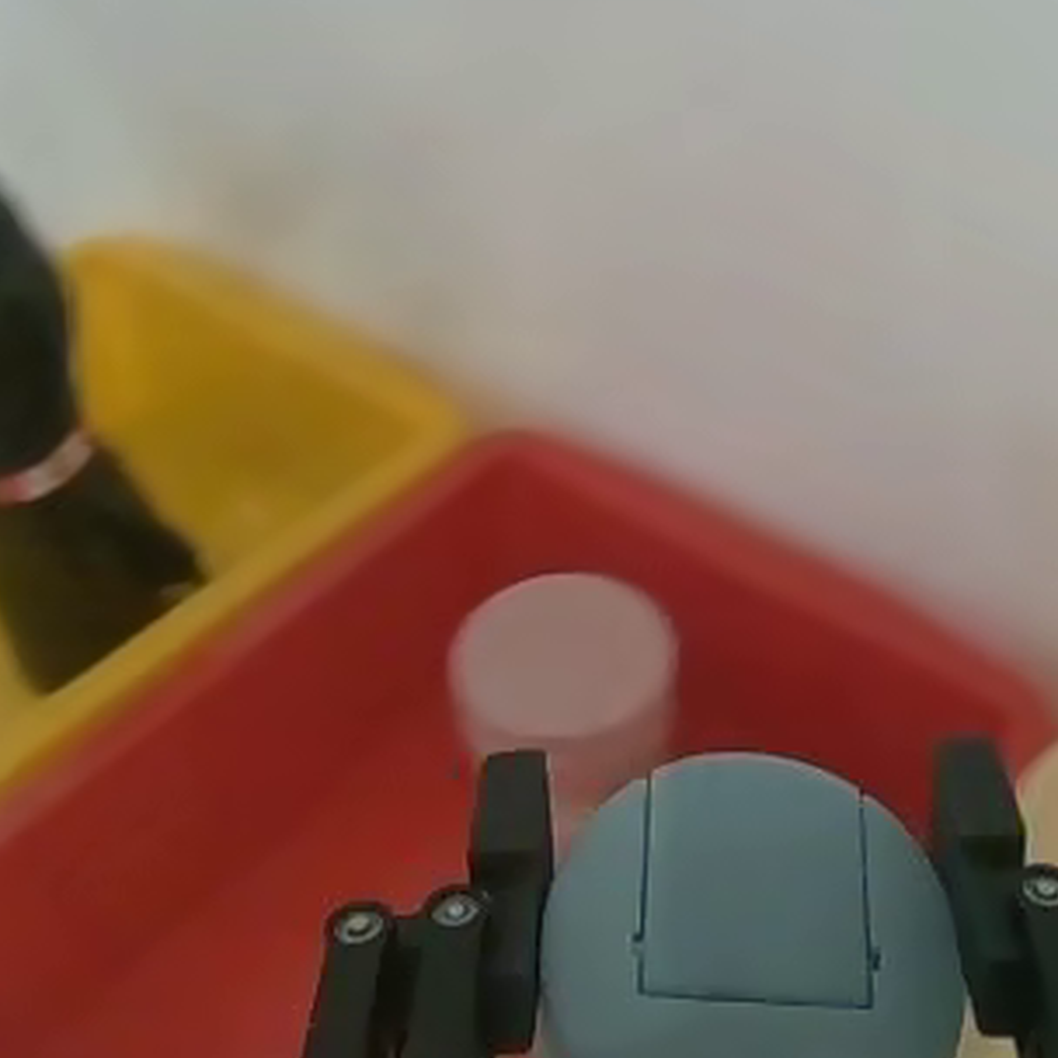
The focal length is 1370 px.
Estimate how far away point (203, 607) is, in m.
0.340
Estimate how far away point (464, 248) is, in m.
0.393
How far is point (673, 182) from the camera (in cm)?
33.5
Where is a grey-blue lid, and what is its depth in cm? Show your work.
Position in the image: (743, 917)
Opposite edges: (546, 932), (952, 912)
Span in the image = sqrt((952 - 546)**2 + (932 - 912)**2) = 406 px
True span ~ 4.6 cm
Distance = focal length * true span / span in the image = 1370 * 4.6 / 406 = 15.5 cm
